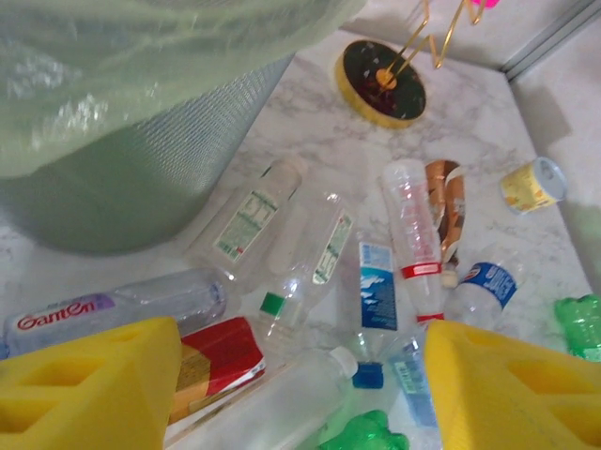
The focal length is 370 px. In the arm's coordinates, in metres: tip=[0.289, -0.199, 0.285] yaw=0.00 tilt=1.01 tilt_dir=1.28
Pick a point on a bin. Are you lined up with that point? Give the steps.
Bin: at (142, 56)
Going straight down, the gripper lands at: (174, 373)
Gap right in the picture: about -0.051 m
Gap up in the picture: about 0.066 m
Picture right, in the arm's axes = (cos(yaw), sin(yaw)) = (cos(0.00), sin(0.00)) = (1.000, 0.000)
Picture up, in the arm's axes = (-sin(yaw), cos(yaw)) = (0.000, 1.000)
Move = gap right * picture right + gap up * picture up = -0.051 * (1.000, 0.000) + 0.066 * (0.000, 1.000) = (-0.051, 0.066) m
New position = tip + move = (0.289, -0.199) + (-0.051, 0.066) = (0.238, -0.133) m
Length of the move = sqrt((-0.051)^2 + 0.066^2) = 0.083 m
Lined up (within 0.02 m)? 0.083 >= 0.02, so no
